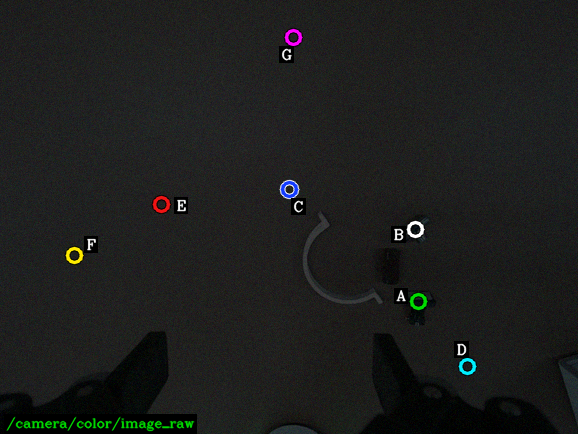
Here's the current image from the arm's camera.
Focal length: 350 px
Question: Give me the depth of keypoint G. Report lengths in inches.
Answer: About 23.2in from the camera.

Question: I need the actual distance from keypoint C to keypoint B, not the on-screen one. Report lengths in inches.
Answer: I get 9.2in.

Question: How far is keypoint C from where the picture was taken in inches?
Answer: 25.0in, roughly.

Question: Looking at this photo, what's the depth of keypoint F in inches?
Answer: It's 27.1in away.

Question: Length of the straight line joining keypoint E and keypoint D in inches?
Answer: Just about 26.0in.

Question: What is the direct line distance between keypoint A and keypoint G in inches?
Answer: The distance is about 20.0in.

